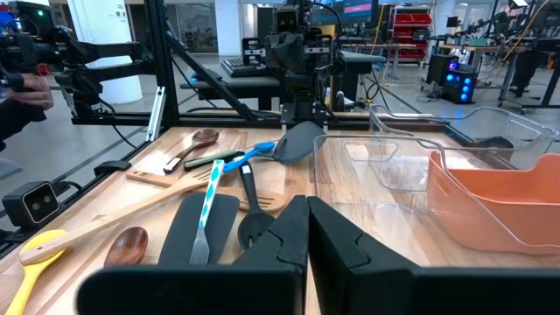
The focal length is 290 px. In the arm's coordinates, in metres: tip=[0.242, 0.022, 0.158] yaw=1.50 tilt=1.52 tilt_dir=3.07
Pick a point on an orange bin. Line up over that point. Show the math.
Orange bin: at (496, 213)
Where the gripper would land: below the image
Gap right in the image ≈ 0.222 m
Gap up in the image ≈ 0.162 m
Image right, in the arm's axes = (cos(yaw), sin(yaw)) = (cos(1.50), sin(1.50)) = (0.071, 0.997)
Image up, in the arm's axes = (-sin(yaw), cos(yaw)) = (-0.997, 0.071)
Move = gap right × image right + gap up × image up = 0.222 × (0.071, 0.997) + 0.162 × (-0.997, 0.071) = (-0.146, 0.233) m
New position = tip + move = (0.242, 0.022) + (-0.146, 0.233) = (0.096, 0.255) m
Distance to move = √((-0.146)² + 0.233²) = 0.275 m
Lined up before the move (within 0.02 m)? 0.275 ≥ 0.02, so no
